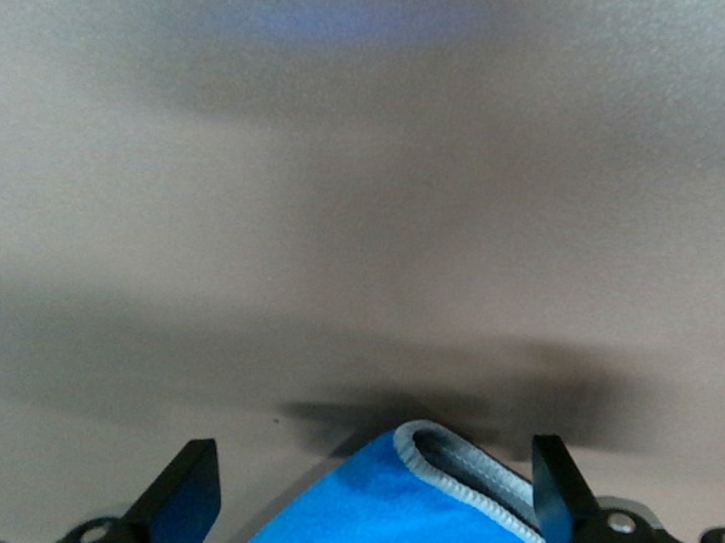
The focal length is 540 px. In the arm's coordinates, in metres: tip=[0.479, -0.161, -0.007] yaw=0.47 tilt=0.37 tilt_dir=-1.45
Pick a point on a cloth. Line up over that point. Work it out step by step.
Cloth: pixel (382, 525)
Going straight down, the gripper lands at: (377, 444)
Offset right in the picture ≈ 0.003 m
Offset up in the picture ≈ -0.018 m
Picture right, in the arm's axes = (cos(yaw), sin(yaw)) = (cos(0.47), sin(0.47)) = (0.892, 0.453)
Picture up, in the arm's axes = (-sin(yaw), cos(yaw)) = (-0.453, 0.892)
Move = offset right × picture right + offset up × picture up = 0.003 × (0.892, 0.453) + (-0.018) × (-0.453, 0.892) = (0.011, -0.015) m
Target = tip + move = (0.479, -0.161) + (0.011, -0.015) = (0.490, -0.176) m
Distance to move = √(0.011² + (-0.015)²) = 0.019 m
Lined up to begin with (within 0.02 m)? 0.019 < 0.02, so yes
